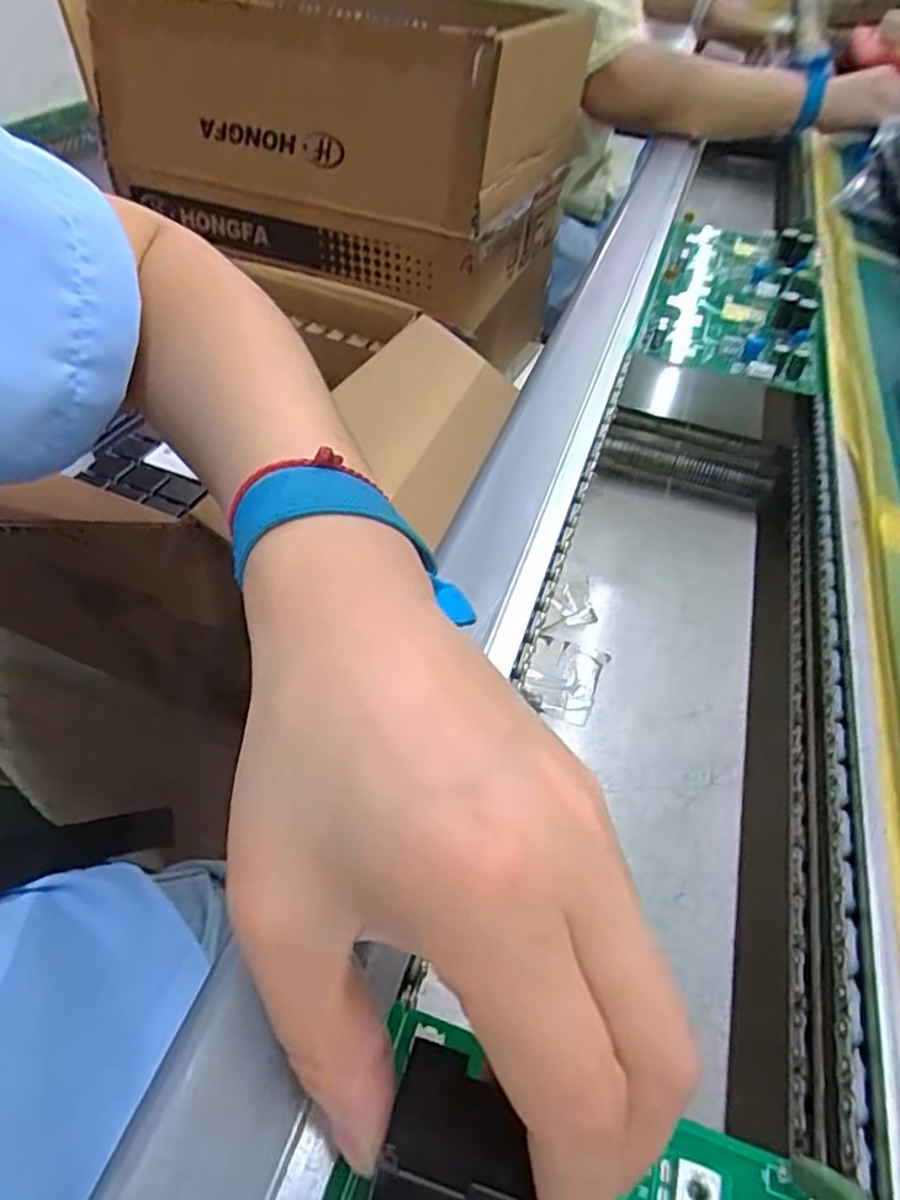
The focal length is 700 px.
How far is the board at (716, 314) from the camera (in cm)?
53.3
